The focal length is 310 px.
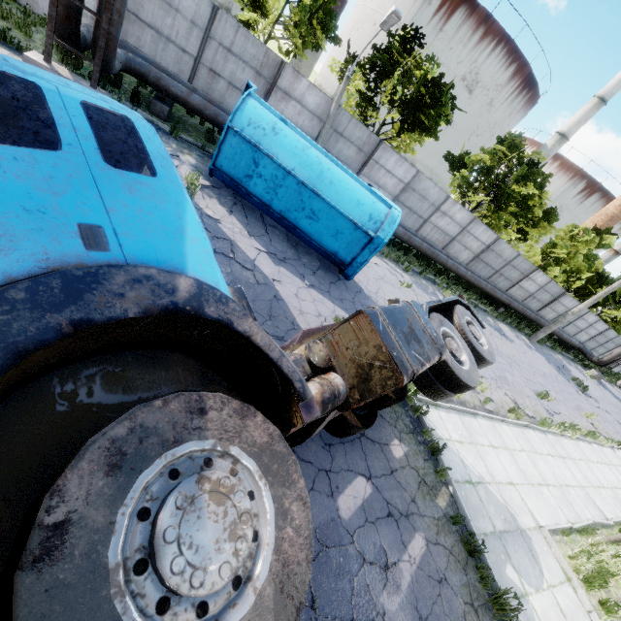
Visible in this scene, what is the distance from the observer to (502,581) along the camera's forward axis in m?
5.86

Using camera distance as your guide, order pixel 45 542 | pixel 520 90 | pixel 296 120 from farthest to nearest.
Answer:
pixel 520 90, pixel 296 120, pixel 45 542

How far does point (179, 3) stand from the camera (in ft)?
36.5

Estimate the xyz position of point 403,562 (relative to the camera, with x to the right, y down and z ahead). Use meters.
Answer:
(1.48, 4.01, 4.95)

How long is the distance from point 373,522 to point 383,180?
16.5 metres

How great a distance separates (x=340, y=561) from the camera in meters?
4.39

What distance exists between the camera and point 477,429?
9281 millimetres

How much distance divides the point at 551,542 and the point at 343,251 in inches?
359

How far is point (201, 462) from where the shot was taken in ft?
5.00

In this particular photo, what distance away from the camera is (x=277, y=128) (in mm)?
8820

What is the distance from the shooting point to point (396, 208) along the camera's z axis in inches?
386

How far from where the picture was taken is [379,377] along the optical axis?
2.96m

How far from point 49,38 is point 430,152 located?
87.2m

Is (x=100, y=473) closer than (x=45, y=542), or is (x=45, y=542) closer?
(x=45, y=542)

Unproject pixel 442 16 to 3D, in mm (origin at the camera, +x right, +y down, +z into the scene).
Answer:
(27753, -61504, 65062)

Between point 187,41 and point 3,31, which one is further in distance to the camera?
point 187,41

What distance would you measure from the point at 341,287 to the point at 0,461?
31.0 feet

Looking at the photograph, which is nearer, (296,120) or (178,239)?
(178,239)

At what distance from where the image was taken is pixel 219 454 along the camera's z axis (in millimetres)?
1606

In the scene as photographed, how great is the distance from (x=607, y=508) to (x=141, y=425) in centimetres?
1570

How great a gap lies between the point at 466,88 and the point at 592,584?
8969cm

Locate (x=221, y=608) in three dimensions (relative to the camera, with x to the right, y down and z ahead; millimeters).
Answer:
(-371, 1247, 1298)

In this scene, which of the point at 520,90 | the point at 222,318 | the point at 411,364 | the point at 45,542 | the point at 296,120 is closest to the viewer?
the point at 45,542
